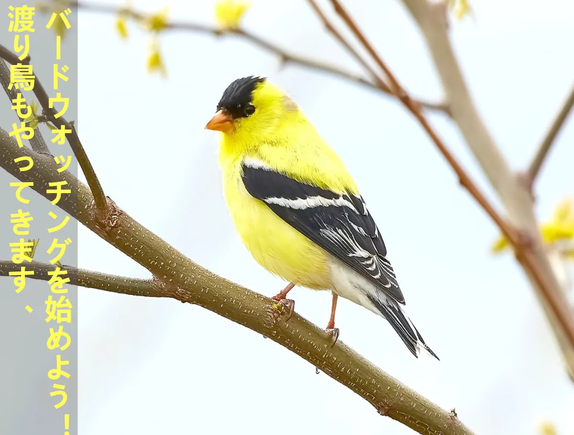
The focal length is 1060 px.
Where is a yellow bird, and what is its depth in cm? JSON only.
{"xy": [302, 205], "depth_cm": 36.0}
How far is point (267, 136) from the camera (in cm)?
39.3
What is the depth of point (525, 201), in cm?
25.9
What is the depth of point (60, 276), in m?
0.27
